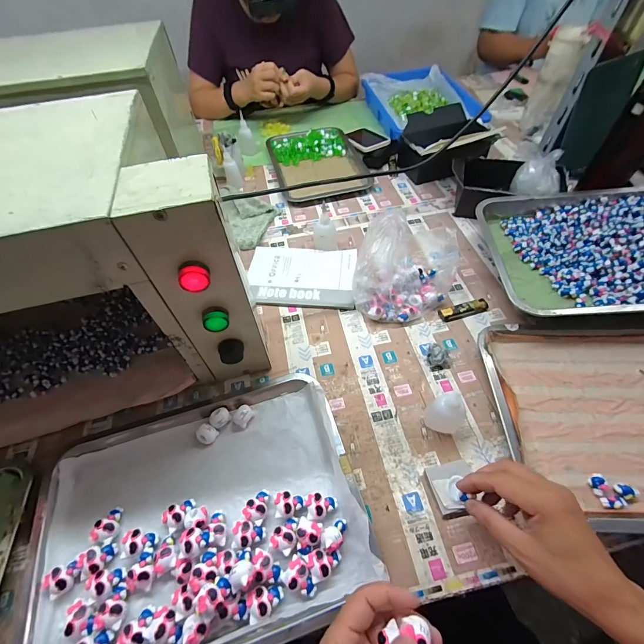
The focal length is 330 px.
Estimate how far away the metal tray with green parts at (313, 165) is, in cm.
82.9
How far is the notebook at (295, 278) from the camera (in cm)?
59.7
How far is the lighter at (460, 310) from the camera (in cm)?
53.6
